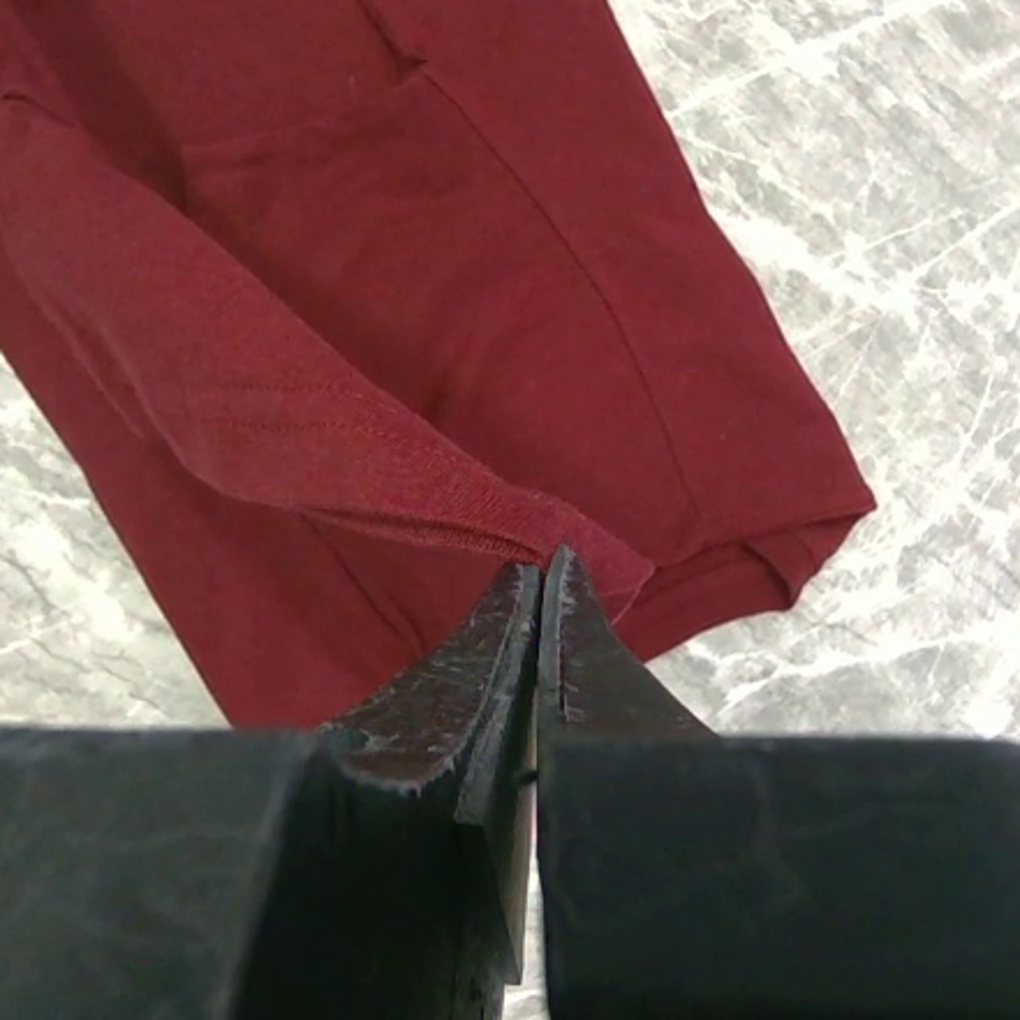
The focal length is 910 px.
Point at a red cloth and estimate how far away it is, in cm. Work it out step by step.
Location: (311, 200)
Edge pixels: (41, 403), (641, 79)
Size in the image = √((641 - 41)² + (403 - 79)²) = 682 px
Real size ≈ 26.1 cm
Depth = focal length · real size / size in the image = 910 · 26.1 / 682 = 34.8 cm
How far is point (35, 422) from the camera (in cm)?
31.0
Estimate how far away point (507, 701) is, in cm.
8.9
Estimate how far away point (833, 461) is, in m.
0.402
